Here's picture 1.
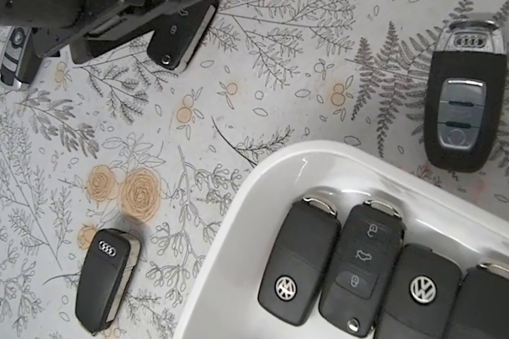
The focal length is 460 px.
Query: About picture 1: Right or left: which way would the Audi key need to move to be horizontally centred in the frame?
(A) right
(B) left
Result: A
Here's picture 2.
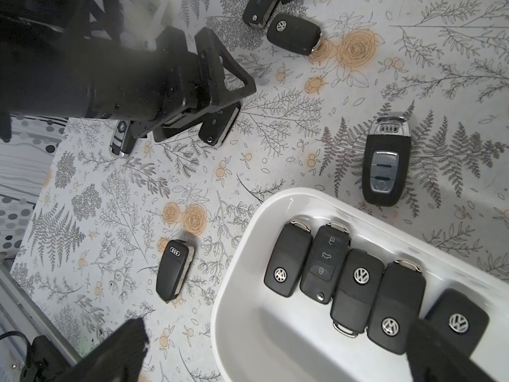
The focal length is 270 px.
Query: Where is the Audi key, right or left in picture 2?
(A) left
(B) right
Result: A
